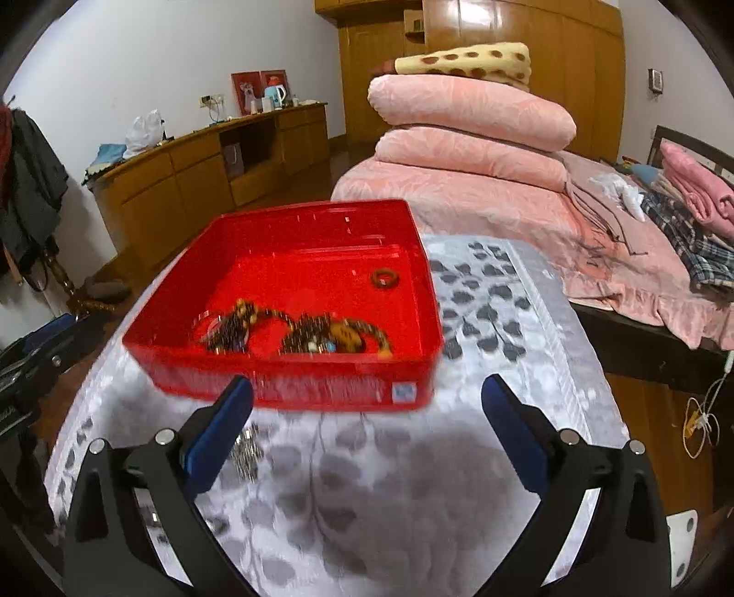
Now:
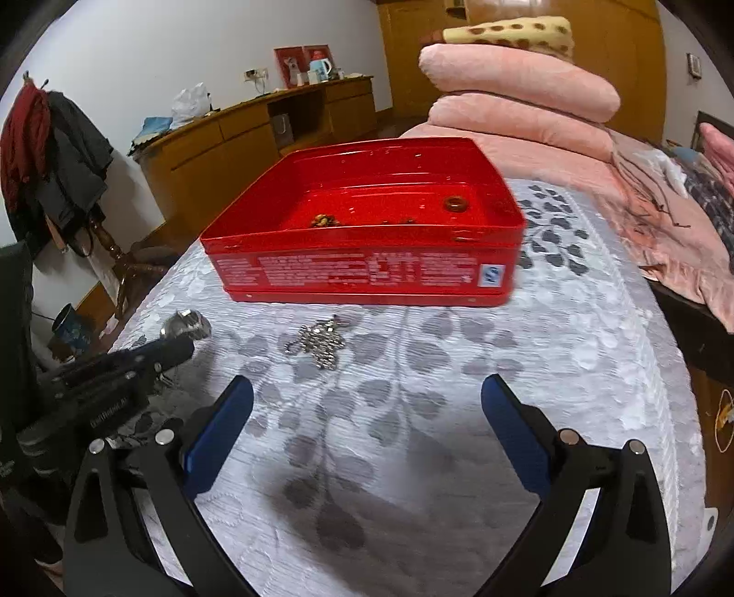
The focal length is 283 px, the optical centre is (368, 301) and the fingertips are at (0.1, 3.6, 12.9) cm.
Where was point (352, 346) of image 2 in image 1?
[270, 458]
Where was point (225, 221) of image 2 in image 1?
[146, 315]
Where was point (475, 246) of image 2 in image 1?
[383, 371]
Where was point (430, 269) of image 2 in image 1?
[341, 389]
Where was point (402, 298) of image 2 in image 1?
[318, 407]
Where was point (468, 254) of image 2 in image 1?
[377, 377]
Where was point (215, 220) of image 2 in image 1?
[137, 316]
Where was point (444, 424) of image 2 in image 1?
[354, 538]
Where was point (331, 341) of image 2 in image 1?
[251, 451]
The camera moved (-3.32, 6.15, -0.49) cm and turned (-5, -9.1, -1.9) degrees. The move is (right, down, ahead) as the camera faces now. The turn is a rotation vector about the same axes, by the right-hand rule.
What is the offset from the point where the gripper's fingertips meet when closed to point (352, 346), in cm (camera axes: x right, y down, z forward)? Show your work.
Same point in image 1: (270, 458)
Lens distortion: too large to triangulate
Depth ≈ 18.9 cm
Right of the camera = (x - centre x) · depth / focal length = (352 - 368) · 18.9 / 283 = -1.1 cm
Down from the camera = (y - centre y) · depth / focal length = (346 - 301) · 18.9 / 283 = 3.0 cm
From the fingertips = (right, down, depth) - fingertips = (-1.1, 3.0, 18.9) - (0.1, 3.6, 12.9) = (-1.2, -0.6, 6.0) cm
Between the fingers? no
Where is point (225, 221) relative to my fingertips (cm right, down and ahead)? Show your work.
Same point in image 1: (146, 315)
Lens distortion: too large to triangulate
Depth ≈ 22.9 cm
Right of the camera ≈ -13.1 cm
Down from the camera ≈ -7.4 cm
From the fingertips = (right, down, depth) - fingertips = (-13.1, -7.4, 22.9) - (0.1, 3.6, 12.9) = (-13.2, -11.0, 10.0) cm
Between the fingers? no
